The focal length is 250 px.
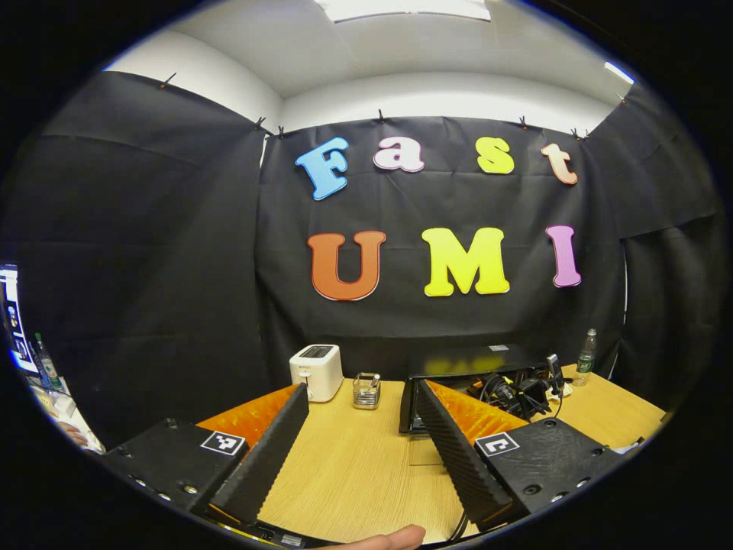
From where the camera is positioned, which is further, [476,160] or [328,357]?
[476,160]

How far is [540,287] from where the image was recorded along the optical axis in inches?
29.83

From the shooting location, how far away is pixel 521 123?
858 millimetres

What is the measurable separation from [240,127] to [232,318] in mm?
981

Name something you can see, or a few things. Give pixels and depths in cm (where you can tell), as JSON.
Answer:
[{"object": "white toaster", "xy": [316, 372], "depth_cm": 60.0}, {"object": "oven", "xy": [463, 367], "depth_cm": 45.8}, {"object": "light wooden table", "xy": [356, 474]}]

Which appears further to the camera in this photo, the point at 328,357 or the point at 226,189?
the point at 226,189

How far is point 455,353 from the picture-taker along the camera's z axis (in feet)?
1.87

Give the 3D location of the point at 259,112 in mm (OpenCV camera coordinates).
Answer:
(-773, -1333, 1254)

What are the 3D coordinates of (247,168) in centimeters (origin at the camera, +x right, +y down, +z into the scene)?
(-52.4, -53.3, 88.4)

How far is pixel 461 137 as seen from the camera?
0.93 meters

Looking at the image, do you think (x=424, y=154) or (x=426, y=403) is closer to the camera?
(x=426, y=403)

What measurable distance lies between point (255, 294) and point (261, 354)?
0.28m

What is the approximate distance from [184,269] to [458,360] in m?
0.87

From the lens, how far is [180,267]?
25.11 inches

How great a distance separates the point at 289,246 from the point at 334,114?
121.3 centimetres

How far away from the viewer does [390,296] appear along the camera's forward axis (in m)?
0.87

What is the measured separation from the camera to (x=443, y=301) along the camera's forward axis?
83.4 cm

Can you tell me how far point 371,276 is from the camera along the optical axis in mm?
897
